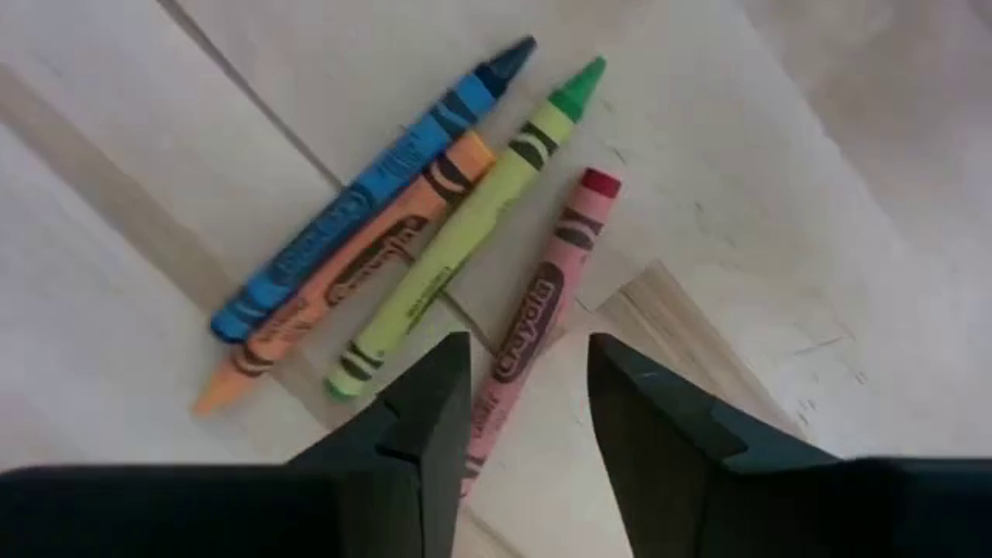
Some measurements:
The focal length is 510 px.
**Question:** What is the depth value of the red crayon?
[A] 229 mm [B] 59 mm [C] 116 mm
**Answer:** [C]

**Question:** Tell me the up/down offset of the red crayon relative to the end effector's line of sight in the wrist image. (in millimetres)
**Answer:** up 6 mm

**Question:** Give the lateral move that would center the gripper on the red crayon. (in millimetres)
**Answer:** left 1 mm

